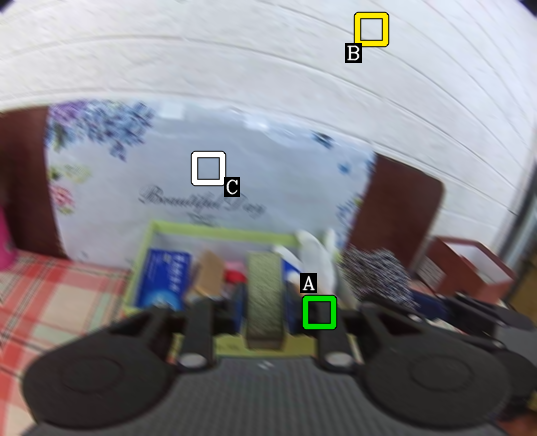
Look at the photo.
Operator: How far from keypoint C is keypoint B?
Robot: 32.2 centimeters
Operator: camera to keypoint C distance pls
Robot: 30.8 centimeters
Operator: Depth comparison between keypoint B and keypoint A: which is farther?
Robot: keypoint B
